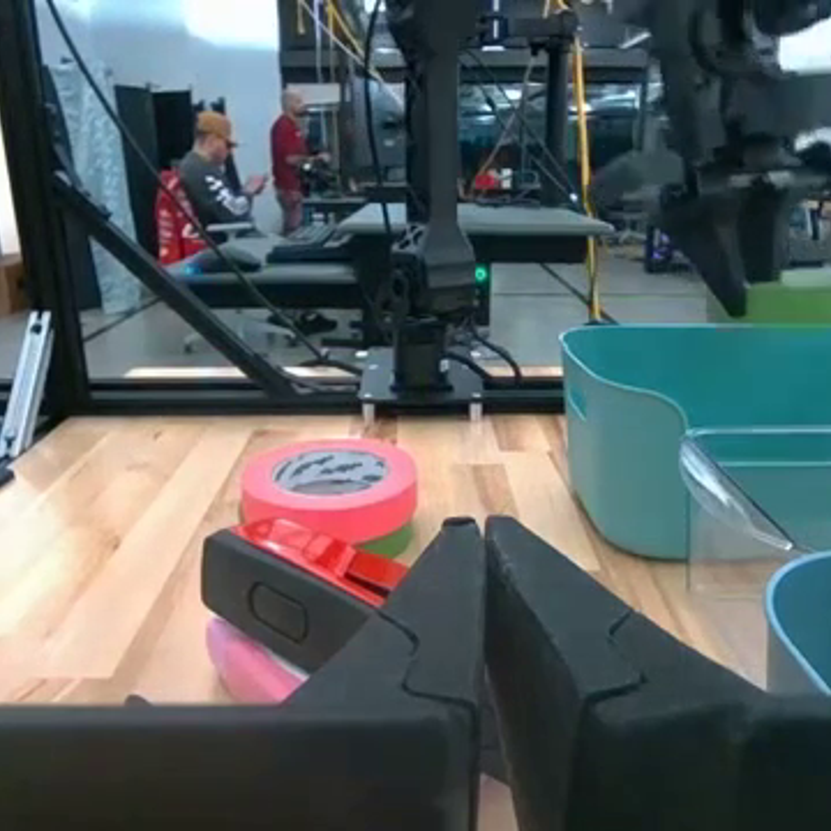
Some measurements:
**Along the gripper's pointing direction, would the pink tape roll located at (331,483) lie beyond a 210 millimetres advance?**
yep

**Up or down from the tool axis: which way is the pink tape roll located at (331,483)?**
down

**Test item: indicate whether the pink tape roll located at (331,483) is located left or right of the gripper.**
left

